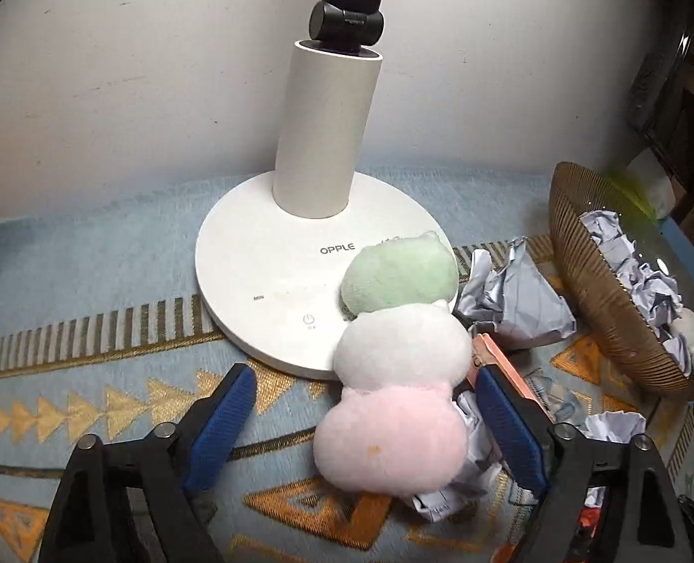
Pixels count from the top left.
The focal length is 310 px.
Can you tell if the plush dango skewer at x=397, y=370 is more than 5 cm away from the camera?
yes
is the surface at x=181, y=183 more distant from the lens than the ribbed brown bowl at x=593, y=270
yes
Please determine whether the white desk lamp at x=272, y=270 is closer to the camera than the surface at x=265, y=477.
no
